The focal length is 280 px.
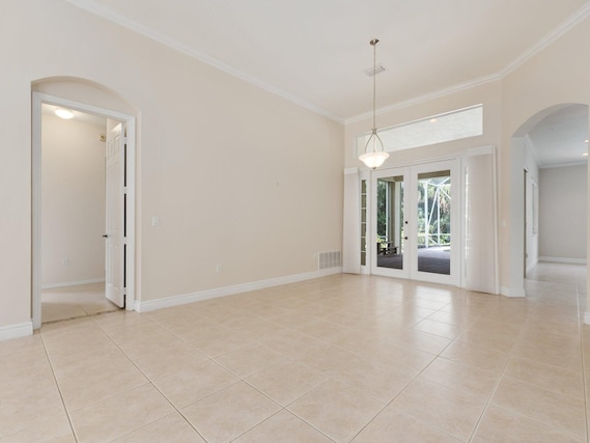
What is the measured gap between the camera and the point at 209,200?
4.66 m

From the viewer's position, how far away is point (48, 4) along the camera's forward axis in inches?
130

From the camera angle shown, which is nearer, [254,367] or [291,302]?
[254,367]

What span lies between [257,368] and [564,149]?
9910mm

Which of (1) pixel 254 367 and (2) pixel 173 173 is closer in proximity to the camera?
(1) pixel 254 367

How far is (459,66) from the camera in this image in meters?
4.65

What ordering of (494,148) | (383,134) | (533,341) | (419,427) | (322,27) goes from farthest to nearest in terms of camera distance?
(383,134) → (494,148) → (322,27) → (533,341) → (419,427)

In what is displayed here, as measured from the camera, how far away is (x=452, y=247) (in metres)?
5.38

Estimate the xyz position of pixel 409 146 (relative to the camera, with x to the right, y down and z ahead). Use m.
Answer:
(2.48, -1.62, 6.06)

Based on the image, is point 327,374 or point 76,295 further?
point 76,295

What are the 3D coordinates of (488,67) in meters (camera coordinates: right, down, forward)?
(3.27, -2.59, 4.66)

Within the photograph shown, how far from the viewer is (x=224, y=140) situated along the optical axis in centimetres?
484

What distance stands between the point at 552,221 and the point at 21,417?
12902mm

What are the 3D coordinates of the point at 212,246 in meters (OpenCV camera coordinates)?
(-1.33, 0.40, 4.67)

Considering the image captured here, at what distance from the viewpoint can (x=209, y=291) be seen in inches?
182

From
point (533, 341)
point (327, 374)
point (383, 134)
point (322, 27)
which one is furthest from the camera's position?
point (383, 134)

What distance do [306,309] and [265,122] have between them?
11.5 feet

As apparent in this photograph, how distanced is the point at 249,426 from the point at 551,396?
6.90 ft

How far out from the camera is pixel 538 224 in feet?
31.2

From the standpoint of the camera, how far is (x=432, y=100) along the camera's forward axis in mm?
5656

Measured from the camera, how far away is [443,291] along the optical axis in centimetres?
504

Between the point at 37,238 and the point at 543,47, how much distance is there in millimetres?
7074

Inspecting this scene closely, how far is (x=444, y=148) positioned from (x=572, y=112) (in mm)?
2519
